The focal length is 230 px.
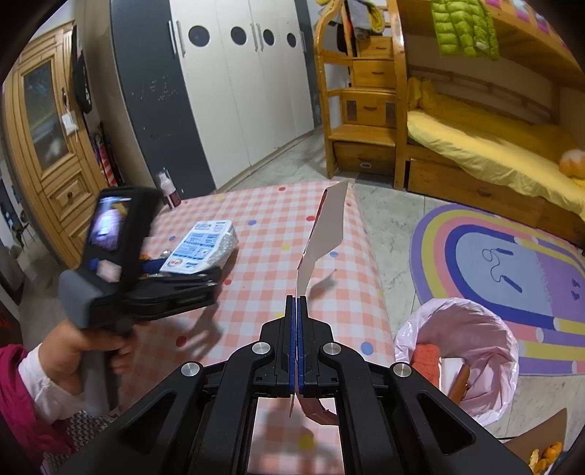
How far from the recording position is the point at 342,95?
1.278 m

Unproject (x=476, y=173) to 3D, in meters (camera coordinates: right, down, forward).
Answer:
(0.949, -0.394, 0.847)

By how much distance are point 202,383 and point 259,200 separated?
0.402 metres

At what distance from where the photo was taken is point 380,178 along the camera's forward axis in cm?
134.6

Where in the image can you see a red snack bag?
(321,237)

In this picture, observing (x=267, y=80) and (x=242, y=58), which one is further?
(x=267, y=80)

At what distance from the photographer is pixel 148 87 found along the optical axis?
731 mm

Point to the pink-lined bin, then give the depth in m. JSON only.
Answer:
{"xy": [475, 339], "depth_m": 0.346}

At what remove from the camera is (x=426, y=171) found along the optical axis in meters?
1.036

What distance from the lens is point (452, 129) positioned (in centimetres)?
96.7

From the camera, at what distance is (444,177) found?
0.994 m

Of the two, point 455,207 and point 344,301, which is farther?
point 455,207

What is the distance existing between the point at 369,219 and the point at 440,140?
0.585 m

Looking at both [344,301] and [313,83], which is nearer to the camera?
[344,301]

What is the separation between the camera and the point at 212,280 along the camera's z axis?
20.2cm

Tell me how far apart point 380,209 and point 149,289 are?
1108mm

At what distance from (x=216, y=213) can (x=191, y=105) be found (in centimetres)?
106.2

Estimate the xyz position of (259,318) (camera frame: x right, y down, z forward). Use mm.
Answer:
(-39, 76, 237)

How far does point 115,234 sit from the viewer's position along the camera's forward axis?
0.126 m
